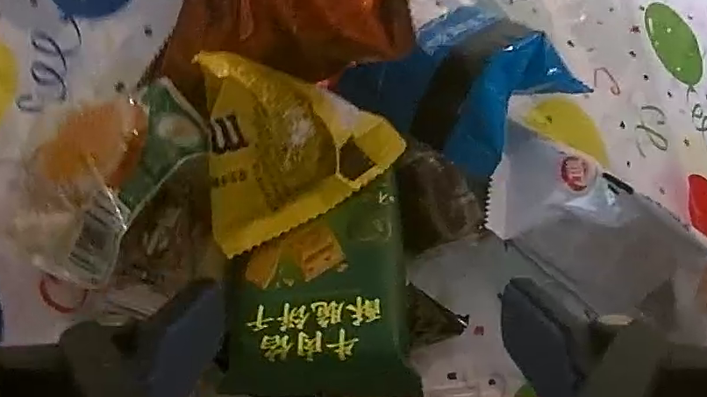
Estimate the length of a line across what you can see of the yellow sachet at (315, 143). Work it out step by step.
Physical size ≈ 5.5 cm
Endpoints: (210, 155), (399, 135)
Size in pixels = √((399 − 210)² + (155 − 135)²) = 190 px
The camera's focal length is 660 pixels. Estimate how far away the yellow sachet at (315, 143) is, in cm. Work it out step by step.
Distance = focal length × physical size / size in pixels = 660 × 5.5 / 190 = 19.1 cm
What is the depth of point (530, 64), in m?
0.23
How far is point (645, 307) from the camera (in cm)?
21.9
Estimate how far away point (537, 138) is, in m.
0.22
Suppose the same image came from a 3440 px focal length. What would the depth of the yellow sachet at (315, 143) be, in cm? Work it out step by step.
Distance = focal length × physical size / size in pixels = 3440 × 5.5 / 190 = 99.6 cm
